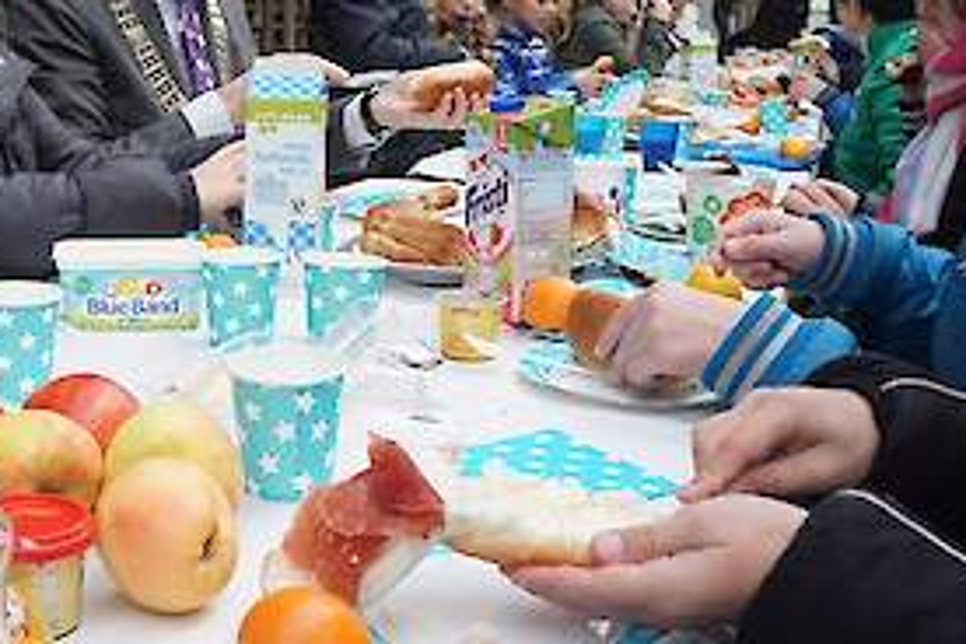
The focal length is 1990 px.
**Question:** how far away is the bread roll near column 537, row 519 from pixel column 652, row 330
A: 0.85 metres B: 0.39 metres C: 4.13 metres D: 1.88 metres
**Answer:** B

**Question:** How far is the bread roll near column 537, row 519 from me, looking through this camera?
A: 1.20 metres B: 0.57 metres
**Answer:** A

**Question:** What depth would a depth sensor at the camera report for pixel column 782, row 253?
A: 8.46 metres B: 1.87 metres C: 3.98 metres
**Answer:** B

